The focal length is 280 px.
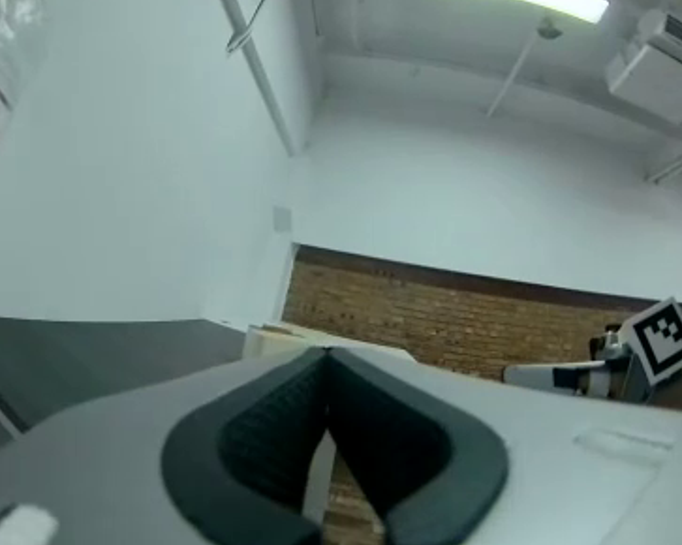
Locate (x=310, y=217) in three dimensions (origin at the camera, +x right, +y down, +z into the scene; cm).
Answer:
(-24.8, -45.4, 230.3)

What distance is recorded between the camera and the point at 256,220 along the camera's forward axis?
1840 millimetres

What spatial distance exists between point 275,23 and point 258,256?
5.081 feet

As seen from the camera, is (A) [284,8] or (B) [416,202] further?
(B) [416,202]

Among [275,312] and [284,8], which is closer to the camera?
[284,8]

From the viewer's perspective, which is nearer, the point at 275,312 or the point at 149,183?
the point at 149,183

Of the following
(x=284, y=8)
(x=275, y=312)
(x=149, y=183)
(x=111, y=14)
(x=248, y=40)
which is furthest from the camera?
(x=275, y=312)

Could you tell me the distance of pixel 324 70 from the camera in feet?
7.413

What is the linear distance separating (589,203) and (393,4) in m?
2.504

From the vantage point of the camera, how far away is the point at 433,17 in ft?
5.376

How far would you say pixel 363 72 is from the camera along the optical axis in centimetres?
221.9

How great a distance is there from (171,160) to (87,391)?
0.838 meters

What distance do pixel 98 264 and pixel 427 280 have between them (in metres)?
2.185

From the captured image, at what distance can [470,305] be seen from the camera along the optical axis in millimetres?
2301

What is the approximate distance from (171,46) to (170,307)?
1028 mm

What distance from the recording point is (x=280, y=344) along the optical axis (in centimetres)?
81.0

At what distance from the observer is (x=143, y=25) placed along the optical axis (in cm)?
54.0

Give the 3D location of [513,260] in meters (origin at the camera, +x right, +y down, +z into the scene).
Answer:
(1.433, -0.061, 2.196)

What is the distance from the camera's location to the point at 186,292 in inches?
47.81

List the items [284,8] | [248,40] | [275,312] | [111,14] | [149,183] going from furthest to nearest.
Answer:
[275,312], [284,8], [248,40], [149,183], [111,14]

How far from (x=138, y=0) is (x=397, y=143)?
221.1cm

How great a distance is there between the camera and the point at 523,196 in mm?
2243

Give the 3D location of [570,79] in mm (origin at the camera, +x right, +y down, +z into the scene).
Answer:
(2138, -1631, 1833)
